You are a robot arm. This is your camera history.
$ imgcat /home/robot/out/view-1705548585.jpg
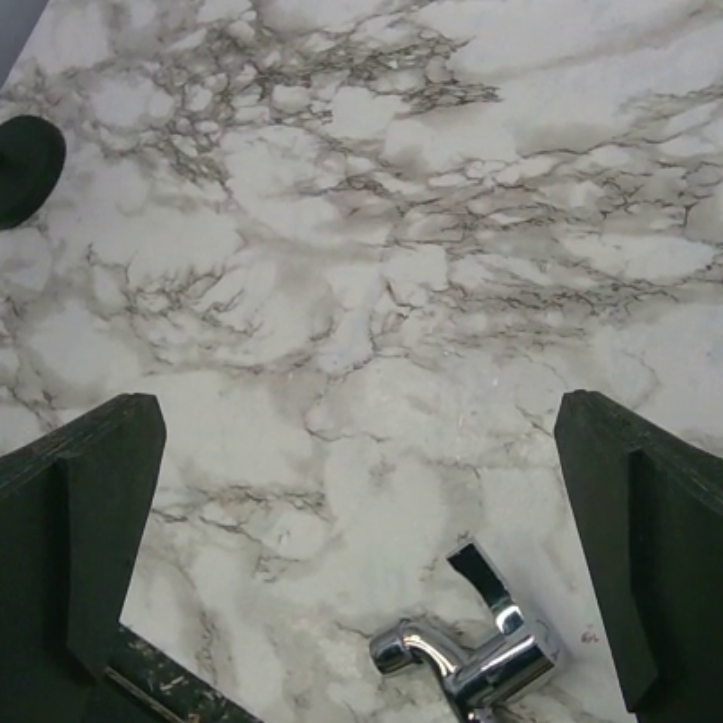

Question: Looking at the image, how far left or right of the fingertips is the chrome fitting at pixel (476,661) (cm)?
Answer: right 4.5

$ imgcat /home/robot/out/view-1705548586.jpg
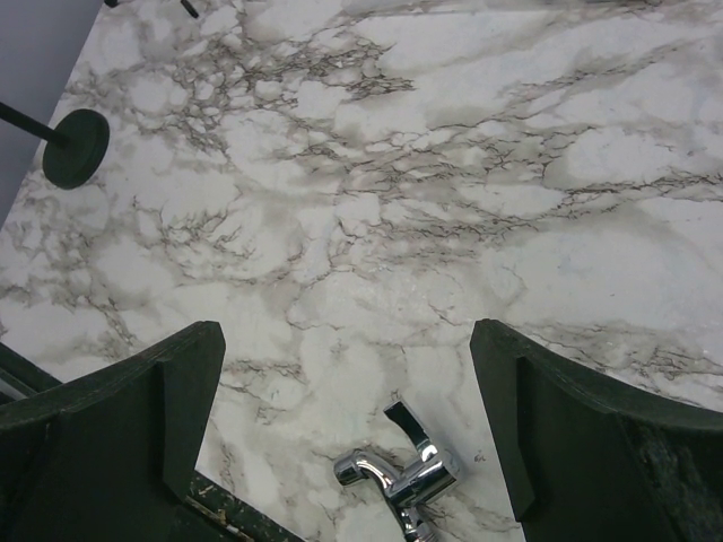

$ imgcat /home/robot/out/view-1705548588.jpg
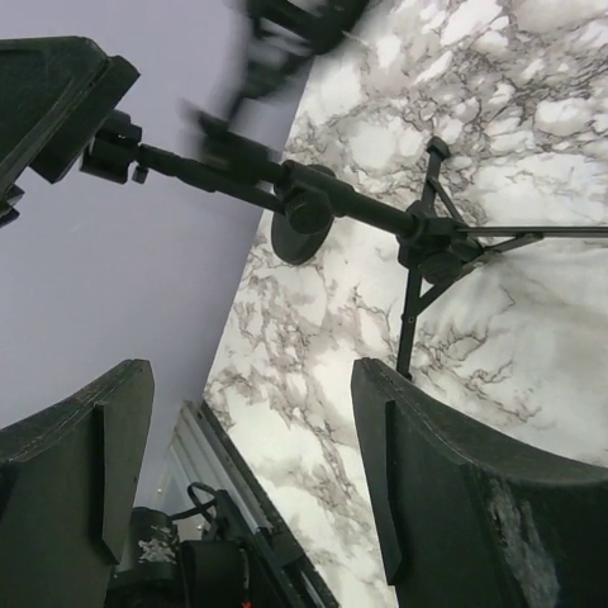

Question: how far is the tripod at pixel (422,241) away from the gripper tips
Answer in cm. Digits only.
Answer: 16.7

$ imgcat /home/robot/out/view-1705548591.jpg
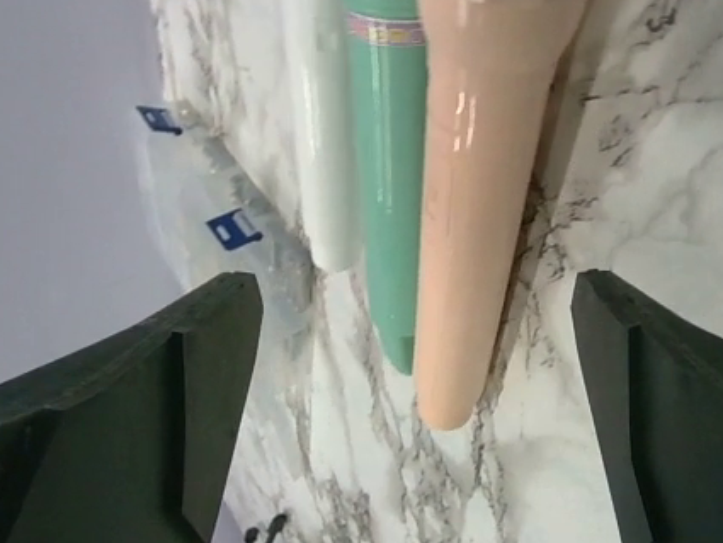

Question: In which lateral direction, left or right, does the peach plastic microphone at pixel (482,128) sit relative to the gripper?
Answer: right

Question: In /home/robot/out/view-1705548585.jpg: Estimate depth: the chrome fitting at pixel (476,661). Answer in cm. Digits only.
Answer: 30.5

